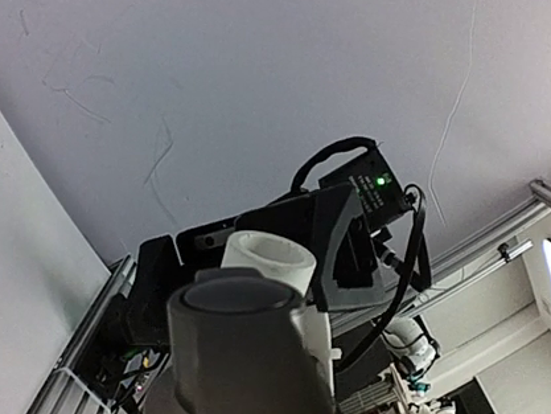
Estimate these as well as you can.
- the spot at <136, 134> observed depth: 699 mm.
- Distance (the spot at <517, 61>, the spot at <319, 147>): 376 mm.
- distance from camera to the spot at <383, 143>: 711 mm.
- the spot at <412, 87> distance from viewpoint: 679 mm.
